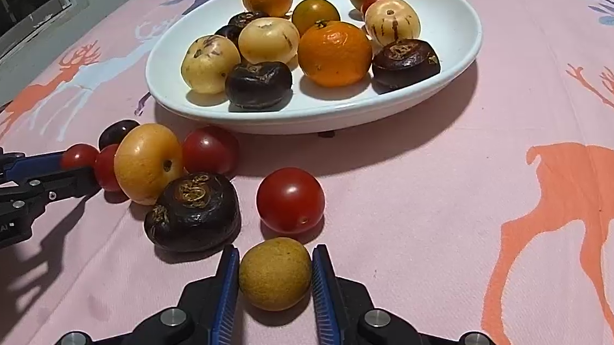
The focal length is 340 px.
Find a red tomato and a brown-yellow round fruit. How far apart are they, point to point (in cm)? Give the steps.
Red tomato: at (290, 198), depth ≈ 13.7 cm
Brown-yellow round fruit: at (275, 269), depth ≈ 11.5 cm
Gap in the image plane ≈ 2.4 cm
Depth gap = 13.7 - 11.5 = 2.2 cm
Total distance = √(gap in the image plane² + depth gap²) = √(2.4² + 2.2²) = 3.3 cm
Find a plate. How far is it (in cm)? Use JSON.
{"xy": [450, 22], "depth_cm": 21.6}
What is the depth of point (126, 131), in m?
0.20
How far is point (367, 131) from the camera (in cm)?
18.5
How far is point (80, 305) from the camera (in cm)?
14.4
